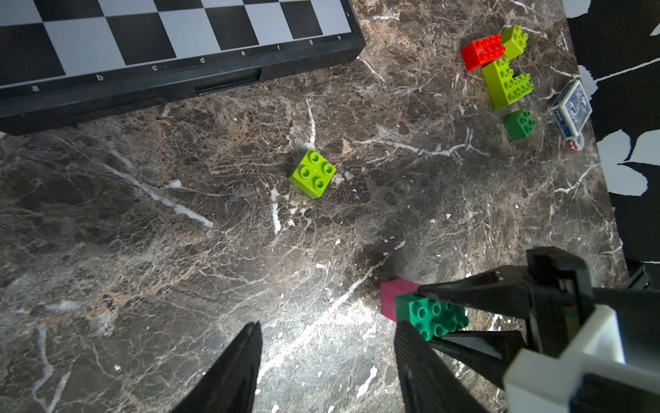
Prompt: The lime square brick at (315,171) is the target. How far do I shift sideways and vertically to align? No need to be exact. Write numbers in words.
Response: eight millimetres left, then fifteen millimetres up

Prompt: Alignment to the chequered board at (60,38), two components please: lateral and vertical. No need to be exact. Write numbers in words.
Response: one hundred sixty-three millimetres left, then one hundred seven millimetres up

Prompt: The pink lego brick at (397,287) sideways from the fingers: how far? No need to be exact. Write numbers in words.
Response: seventy-two millimetres right

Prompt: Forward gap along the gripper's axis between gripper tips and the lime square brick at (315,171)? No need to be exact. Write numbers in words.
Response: one hundred thirty-seven millimetres

